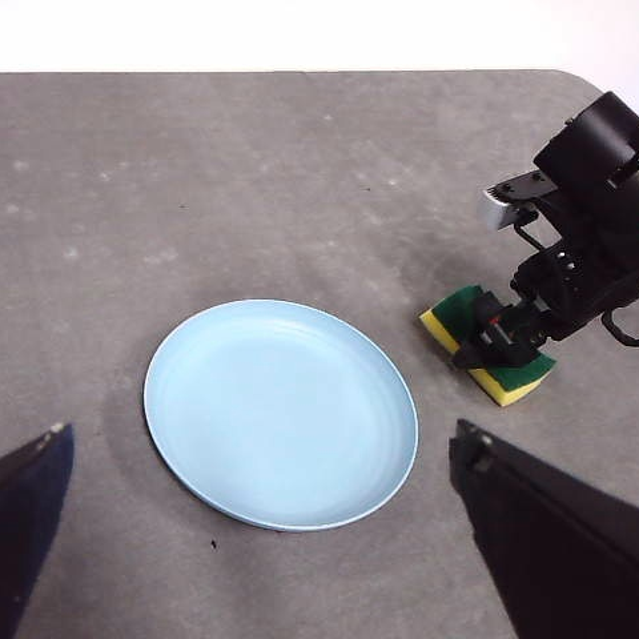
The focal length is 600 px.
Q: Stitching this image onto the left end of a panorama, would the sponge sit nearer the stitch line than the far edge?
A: Yes.
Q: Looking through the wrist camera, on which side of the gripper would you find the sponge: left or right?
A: Right.
